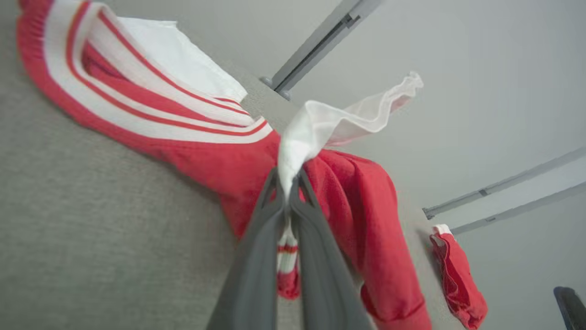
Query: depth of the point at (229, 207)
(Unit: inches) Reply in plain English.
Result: The z-distance from the camera to the point at (229, 207) is 6.1 in.
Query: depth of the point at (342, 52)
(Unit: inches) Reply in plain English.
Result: The z-distance from the camera to the point at (342, 52) is 21.9 in.
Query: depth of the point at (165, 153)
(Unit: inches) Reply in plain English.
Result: The z-distance from the camera to the point at (165, 153) is 5.7 in.
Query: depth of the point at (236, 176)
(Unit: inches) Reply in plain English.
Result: The z-distance from the camera to the point at (236, 176) is 6.0 in.
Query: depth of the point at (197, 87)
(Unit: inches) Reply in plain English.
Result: The z-distance from the camera to the point at (197, 87) is 8.1 in.
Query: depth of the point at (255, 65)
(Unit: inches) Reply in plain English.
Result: The z-distance from the camera to the point at (255, 65) is 22.6 in.
